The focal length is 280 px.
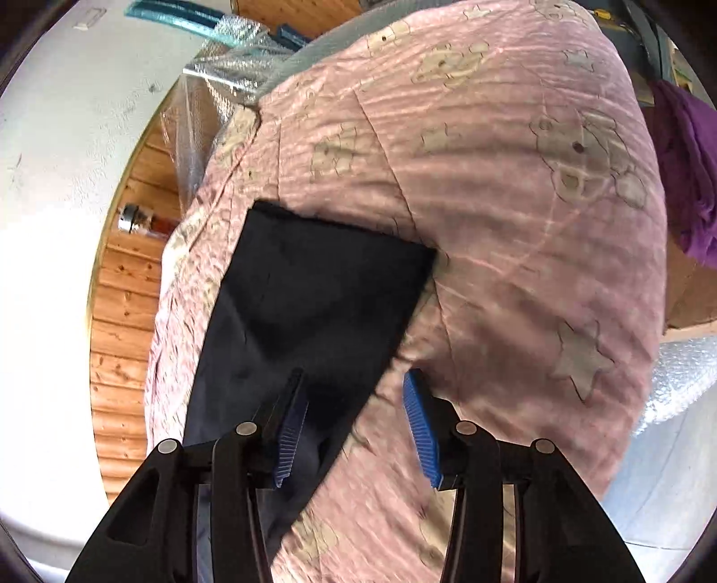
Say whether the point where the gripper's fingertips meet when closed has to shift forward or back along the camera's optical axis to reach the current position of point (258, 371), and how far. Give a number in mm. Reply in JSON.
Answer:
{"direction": "forward", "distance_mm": 56}

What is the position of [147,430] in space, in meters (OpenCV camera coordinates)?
(-0.610, 0.368, 0.568)

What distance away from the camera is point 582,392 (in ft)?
0.223

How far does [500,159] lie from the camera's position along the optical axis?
10.0cm

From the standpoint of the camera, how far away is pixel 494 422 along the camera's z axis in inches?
3.44

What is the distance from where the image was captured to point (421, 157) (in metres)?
0.131

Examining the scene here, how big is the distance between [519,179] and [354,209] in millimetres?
96

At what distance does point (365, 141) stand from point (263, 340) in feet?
0.512

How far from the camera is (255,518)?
0.047 m

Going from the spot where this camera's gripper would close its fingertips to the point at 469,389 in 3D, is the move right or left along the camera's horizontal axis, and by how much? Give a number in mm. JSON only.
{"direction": "right", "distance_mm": 43}

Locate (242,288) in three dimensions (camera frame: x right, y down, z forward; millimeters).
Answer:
(-100, -14, 226)

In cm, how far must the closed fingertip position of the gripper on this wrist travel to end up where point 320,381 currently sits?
2.9

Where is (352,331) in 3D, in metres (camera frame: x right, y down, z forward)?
(-0.003, 0.014, 0.141)

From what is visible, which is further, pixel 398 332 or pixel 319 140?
pixel 319 140

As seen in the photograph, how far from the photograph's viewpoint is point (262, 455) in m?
0.068

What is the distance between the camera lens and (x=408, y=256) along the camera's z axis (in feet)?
0.414

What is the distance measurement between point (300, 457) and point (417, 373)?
9.2 cm

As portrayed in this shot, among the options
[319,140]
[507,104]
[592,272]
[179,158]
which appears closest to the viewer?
[592,272]

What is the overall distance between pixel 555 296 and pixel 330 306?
0.372ft

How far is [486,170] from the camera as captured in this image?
4.11 inches

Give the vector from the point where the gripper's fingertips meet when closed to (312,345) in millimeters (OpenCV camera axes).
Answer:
(-27, -13, 28)

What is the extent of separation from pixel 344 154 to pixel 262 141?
212mm

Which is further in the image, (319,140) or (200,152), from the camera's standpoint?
(200,152)

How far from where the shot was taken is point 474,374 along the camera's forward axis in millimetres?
97

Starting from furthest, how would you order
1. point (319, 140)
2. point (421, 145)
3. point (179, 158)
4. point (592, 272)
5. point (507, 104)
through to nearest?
point (179, 158), point (319, 140), point (421, 145), point (507, 104), point (592, 272)

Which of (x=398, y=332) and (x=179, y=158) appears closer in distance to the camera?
(x=398, y=332)

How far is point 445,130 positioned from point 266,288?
0.532 ft
